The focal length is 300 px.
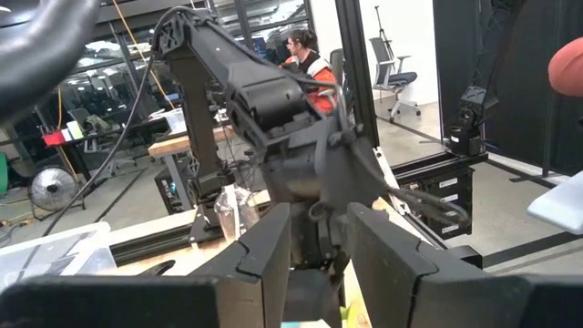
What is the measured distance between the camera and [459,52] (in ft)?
7.986

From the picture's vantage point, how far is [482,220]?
1840 millimetres

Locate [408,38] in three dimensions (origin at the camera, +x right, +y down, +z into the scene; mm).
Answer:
(1432, -1595, 3650)

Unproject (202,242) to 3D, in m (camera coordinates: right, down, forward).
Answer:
(-0.198, 0.165, 0.642)

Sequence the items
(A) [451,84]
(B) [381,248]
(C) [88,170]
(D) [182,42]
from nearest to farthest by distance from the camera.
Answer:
(B) [381,248] < (D) [182,42] < (A) [451,84] < (C) [88,170]

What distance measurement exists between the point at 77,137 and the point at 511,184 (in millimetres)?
4612

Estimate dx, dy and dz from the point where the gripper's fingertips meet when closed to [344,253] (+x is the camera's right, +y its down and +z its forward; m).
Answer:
(0.039, 0.065, 0.175)

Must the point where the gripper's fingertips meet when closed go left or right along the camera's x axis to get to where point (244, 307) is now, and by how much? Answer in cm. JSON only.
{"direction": "left", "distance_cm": 1.8}

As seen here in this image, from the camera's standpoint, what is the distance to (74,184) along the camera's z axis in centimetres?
346.3

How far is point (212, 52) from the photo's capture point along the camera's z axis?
0.334m

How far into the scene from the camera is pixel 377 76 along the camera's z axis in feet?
12.540

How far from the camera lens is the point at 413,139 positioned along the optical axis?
325.3cm

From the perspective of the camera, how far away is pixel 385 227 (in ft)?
0.272

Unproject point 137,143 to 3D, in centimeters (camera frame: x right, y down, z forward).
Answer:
(-242.5, -36.2, 455.2)

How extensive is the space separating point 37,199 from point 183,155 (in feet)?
8.310

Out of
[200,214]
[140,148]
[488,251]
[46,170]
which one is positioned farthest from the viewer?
[140,148]

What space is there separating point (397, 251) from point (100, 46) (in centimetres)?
516.1

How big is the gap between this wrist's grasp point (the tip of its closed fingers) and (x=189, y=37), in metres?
0.350

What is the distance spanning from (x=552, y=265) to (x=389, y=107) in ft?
9.625

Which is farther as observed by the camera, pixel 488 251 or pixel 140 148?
pixel 140 148

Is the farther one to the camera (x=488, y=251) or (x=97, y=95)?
(x=97, y=95)

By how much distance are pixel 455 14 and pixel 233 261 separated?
293.8cm

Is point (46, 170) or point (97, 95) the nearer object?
point (46, 170)

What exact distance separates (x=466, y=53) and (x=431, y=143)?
96.4 centimetres

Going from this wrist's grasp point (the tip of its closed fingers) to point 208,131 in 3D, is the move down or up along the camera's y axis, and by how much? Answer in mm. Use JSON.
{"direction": "up", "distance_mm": 86}

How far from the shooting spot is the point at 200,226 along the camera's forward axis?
66.2cm

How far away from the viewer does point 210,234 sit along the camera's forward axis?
62.7 centimetres
